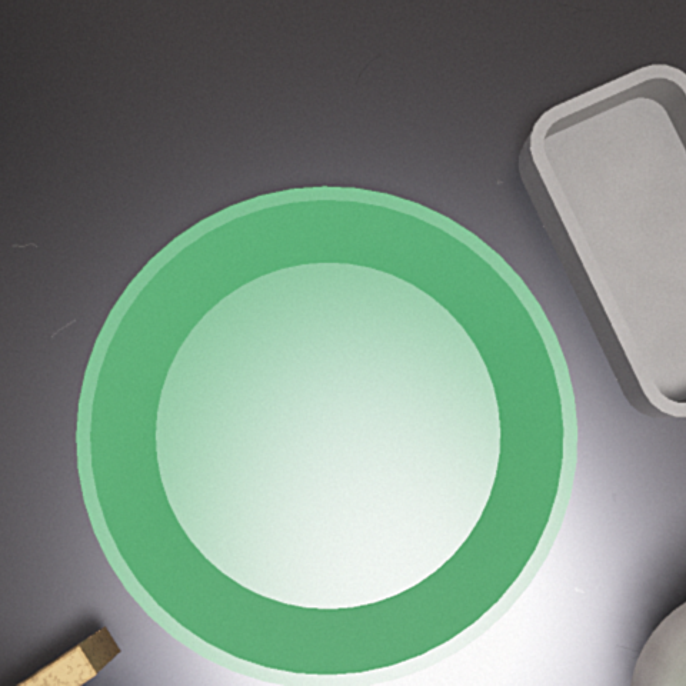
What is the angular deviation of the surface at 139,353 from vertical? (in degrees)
approximately 51°

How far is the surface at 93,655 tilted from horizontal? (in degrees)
approximately 89°

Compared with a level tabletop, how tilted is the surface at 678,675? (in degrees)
approximately 88°

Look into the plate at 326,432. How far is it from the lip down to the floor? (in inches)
approximately 0.6 in

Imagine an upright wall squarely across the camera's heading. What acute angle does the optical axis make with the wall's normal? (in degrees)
approximately 85°

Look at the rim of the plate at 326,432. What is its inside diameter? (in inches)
approximately 5.9 in

